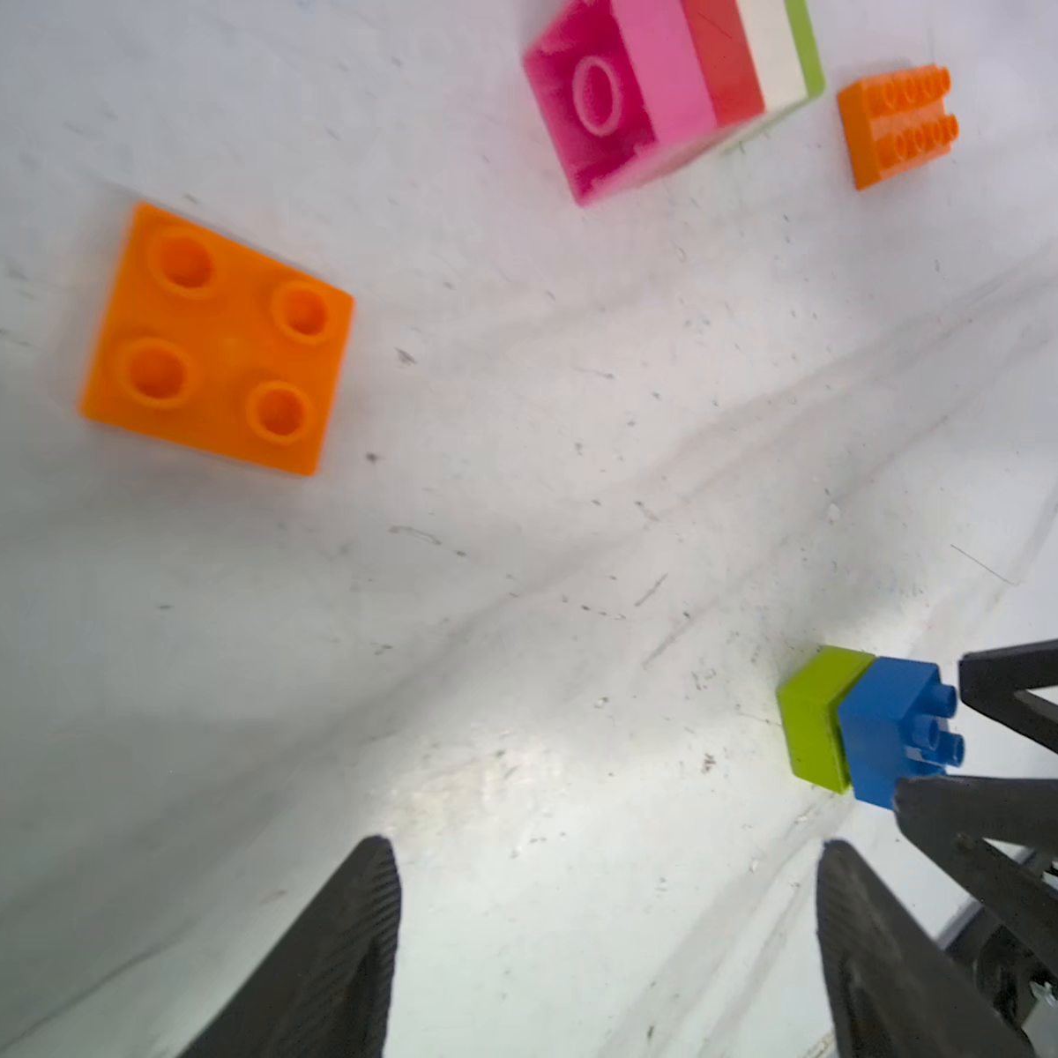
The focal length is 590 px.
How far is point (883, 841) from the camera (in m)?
0.24
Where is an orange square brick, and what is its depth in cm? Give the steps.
Pixel: (218, 339)
Edge pixels: (193, 449), (249, 247)
Span in the image = √((249 − 193)² + (449 − 247)²) = 210 px
Real span ≈ 3.1 cm
Depth = focal length × real span / span in the image = 590 × 3.1 / 210 = 8.7 cm
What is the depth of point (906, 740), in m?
0.17
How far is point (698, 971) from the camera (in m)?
0.18
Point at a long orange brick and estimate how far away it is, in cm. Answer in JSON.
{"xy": [895, 124], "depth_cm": 21.7}
